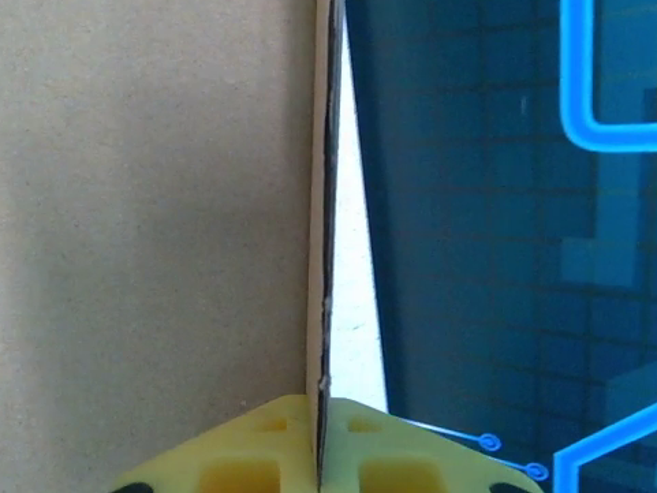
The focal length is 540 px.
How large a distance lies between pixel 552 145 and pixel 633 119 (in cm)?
5.0

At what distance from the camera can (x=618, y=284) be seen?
1.242 ft

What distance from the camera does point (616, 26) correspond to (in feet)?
1.058

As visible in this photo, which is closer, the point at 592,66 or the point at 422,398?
the point at 592,66

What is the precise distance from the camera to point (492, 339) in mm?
442

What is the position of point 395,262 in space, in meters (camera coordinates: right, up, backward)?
(0.057, -0.014, -0.462)

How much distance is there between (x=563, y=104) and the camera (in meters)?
0.353

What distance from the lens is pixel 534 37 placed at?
346 millimetres

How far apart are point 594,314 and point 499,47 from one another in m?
0.203

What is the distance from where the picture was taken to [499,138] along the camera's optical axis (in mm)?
381

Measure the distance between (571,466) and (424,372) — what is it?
0.138 m

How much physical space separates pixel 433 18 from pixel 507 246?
17.5 cm

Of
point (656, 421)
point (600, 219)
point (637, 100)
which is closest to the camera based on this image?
point (637, 100)

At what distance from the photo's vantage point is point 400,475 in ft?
0.243

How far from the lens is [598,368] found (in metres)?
0.407

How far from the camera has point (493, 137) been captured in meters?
0.383

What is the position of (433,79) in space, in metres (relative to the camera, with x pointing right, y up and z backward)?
(0.077, 0.122, -0.388)

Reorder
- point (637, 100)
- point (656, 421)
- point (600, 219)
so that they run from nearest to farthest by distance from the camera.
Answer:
point (637, 100) → point (600, 219) → point (656, 421)

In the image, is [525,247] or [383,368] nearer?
[525,247]

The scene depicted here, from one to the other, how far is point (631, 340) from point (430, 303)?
149mm

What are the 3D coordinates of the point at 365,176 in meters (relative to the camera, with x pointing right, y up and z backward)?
(0.030, 0.058, -0.443)

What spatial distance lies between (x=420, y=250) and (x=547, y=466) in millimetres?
212
